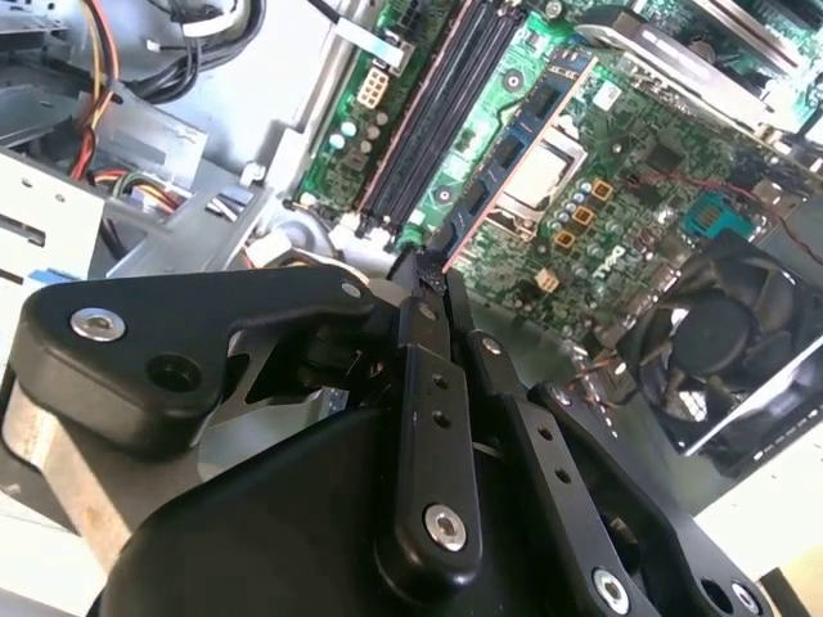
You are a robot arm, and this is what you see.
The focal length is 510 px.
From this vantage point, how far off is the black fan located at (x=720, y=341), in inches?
That's 9.8 in.
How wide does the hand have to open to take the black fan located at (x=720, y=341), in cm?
My estimate is 9.0 cm.
